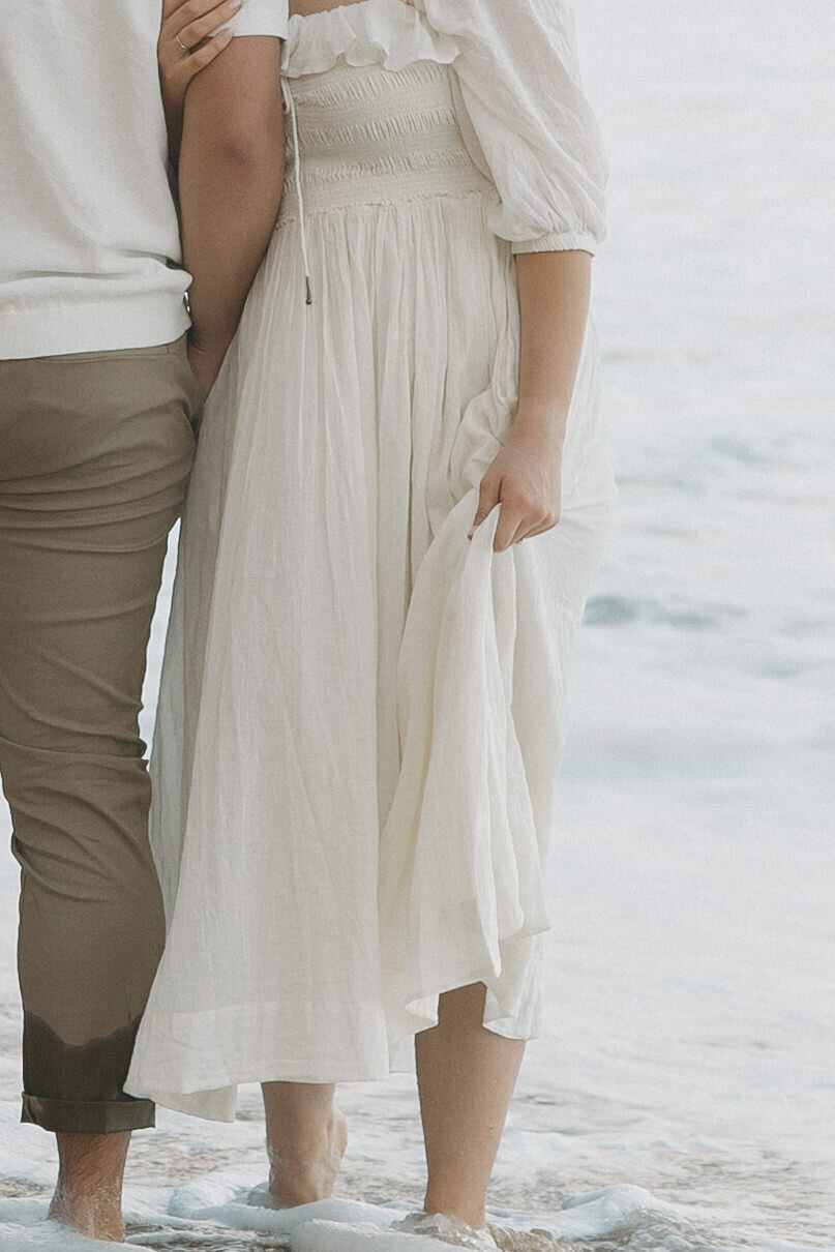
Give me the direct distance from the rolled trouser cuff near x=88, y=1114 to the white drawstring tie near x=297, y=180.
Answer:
~1.02 m
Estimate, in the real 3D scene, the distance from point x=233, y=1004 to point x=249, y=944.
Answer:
Somewhere around 0.06 m.
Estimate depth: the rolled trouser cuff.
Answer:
Looks like 2.58 m.
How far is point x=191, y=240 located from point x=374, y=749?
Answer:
I'd say 0.58 m.
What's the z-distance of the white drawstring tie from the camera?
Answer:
Close to 2.58 m.
